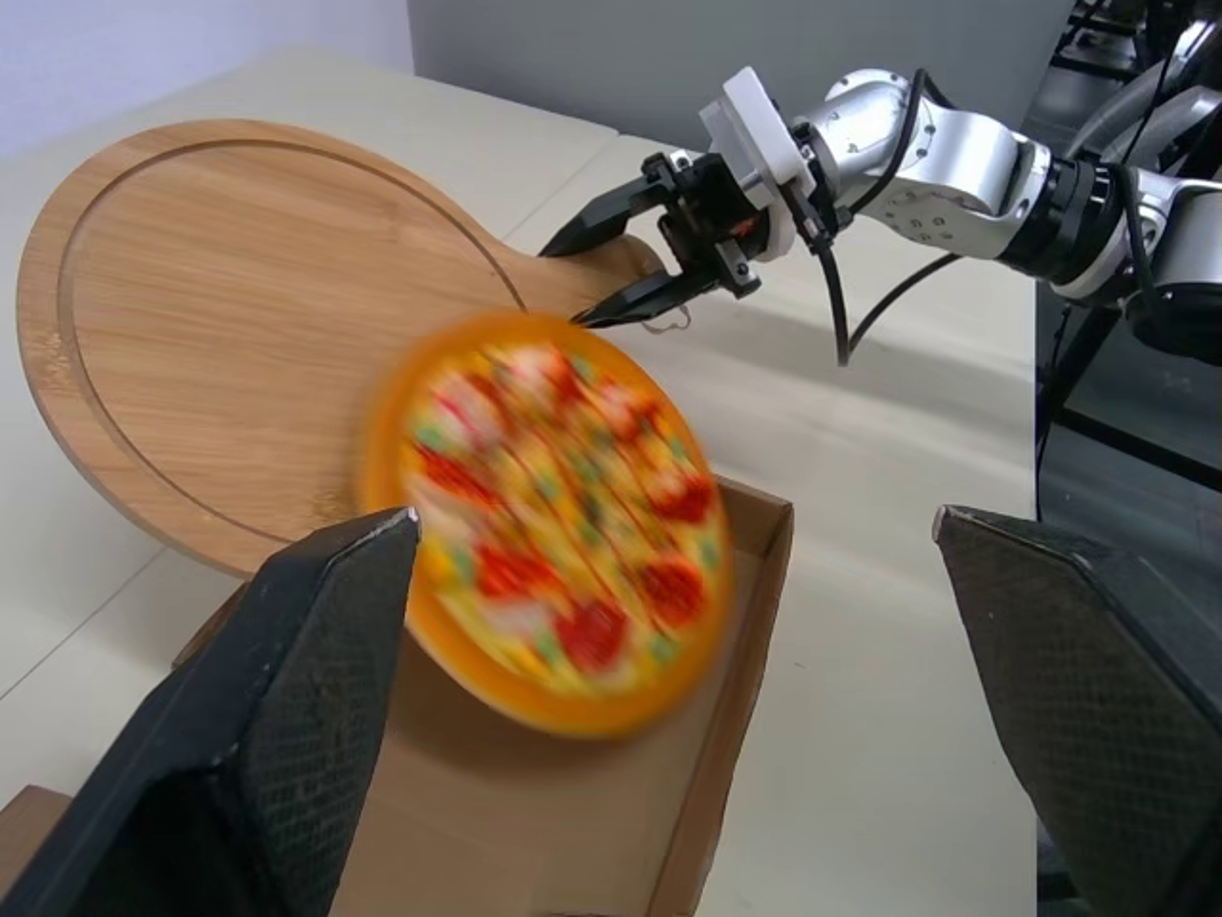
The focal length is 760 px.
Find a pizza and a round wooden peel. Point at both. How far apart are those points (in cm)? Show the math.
Pizza: at (575, 553), depth ≈ 28.5 cm
Round wooden peel: at (226, 285), depth ≈ 26.8 cm
Difference in the image plane ≈ 15.8 cm
Depth difference = 28.5 − 26.8 = 1.7 cm
Distance = √(difference in the image plane² + depth difference²) = √(15.8² + 1.7²) = 15.9 cm
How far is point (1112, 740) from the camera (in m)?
0.067
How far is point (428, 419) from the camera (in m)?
0.273
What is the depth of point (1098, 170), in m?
0.366
